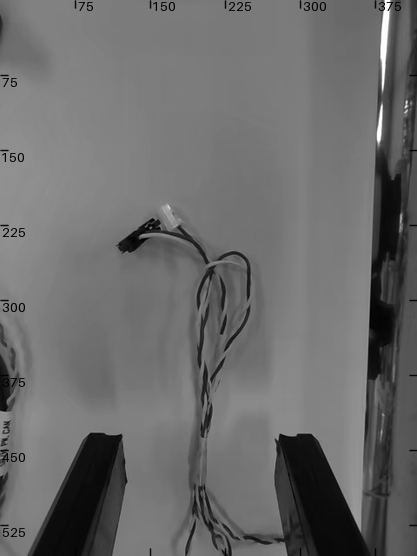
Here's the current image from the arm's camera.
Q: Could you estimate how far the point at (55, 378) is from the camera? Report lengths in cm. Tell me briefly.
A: 11.5 cm or so.
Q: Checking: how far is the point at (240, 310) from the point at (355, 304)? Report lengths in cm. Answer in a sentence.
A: My estimate is 4.0 cm.
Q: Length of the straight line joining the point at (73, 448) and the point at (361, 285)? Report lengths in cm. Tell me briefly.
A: Straight line: 11.5 cm.
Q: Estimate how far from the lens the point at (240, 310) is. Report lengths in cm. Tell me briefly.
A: Looks like 11.6 cm.
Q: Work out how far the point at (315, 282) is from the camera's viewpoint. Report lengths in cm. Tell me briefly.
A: Roughly 11.6 cm from the viewpoint.
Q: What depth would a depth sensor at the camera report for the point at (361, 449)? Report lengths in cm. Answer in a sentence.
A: The depth is 13.1 cm.
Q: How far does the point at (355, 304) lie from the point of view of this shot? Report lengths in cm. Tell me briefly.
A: Close to 11.9 cm.
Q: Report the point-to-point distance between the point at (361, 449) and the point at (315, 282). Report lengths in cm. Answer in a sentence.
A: It's about 7.0 cm.
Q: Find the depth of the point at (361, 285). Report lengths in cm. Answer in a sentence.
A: Its depth is about 11.7 cm.
